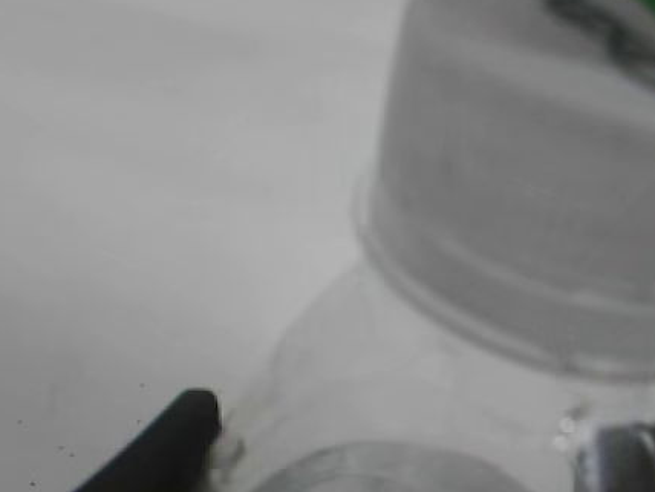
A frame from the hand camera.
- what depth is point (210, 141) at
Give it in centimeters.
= 36.1
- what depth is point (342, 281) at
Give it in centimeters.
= 30.2
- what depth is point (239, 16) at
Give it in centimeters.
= 46.3
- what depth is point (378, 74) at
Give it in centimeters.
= 42.2
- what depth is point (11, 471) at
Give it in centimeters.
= 23.2
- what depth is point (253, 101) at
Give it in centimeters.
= 39.0
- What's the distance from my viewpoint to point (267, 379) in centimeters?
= 25.9
